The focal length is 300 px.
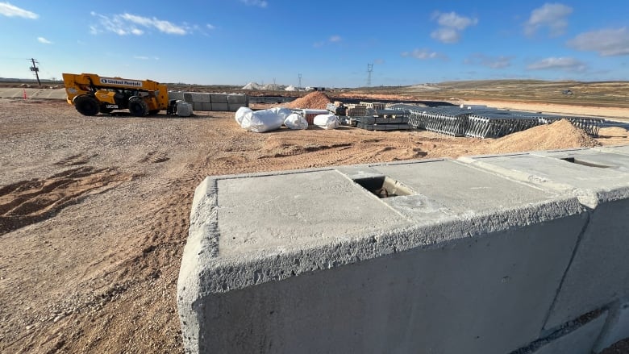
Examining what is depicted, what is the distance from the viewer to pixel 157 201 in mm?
5422

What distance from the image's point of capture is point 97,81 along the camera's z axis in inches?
627

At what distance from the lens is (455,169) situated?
310cm

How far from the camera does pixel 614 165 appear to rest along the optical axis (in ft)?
10.6

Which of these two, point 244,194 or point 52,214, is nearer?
point 244,194

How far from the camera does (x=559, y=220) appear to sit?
2.03 meters

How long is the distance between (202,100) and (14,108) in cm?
1096

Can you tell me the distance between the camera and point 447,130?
46.1ft

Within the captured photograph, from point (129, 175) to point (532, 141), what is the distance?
422 inches

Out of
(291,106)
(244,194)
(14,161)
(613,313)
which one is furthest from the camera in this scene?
(291,106)

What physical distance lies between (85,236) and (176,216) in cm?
119

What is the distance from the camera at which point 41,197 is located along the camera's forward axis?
543cm

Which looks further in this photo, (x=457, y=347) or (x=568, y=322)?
(x=568, y=322)

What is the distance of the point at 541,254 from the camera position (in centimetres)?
207

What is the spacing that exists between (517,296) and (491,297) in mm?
272

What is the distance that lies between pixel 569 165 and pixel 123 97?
19236mm

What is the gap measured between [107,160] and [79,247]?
200 inches

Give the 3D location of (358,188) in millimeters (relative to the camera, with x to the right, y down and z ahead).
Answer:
(363, 93, 2465)

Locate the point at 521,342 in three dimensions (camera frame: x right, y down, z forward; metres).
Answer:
(1.62, 1.29, 2.33)

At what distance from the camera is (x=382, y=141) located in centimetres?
1160

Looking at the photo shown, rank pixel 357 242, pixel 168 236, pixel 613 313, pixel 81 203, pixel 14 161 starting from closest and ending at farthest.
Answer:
pixel 357 242 → pixel 613 313 → pixel 168 236 → pixel 81 203 → pixel 14 161

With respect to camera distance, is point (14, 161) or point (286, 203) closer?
point (286, 203)

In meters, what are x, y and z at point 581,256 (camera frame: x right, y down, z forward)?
(2.04, 0.60, 2.28)
